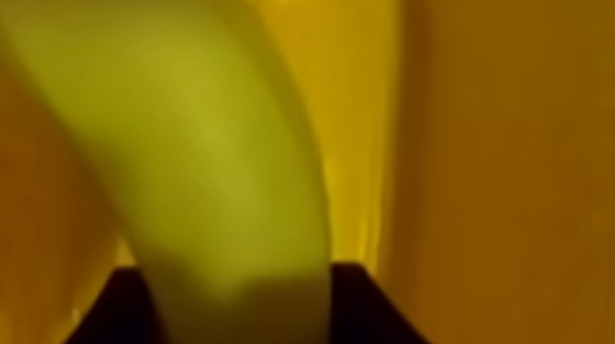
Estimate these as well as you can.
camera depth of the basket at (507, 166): 8.8 in
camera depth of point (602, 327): 7.2 in
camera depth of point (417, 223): 10.3 in
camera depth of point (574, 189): 7.7 in
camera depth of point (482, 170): 9.3 in
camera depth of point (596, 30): 7.4 in
